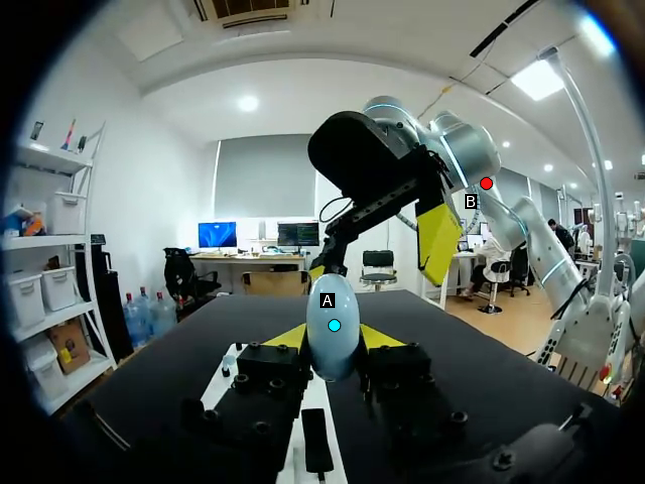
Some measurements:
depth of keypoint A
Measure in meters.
Close to 0.1 m.
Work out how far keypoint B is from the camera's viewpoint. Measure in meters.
Maybe 0.5 m.
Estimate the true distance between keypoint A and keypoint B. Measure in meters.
Around 0.7 m.
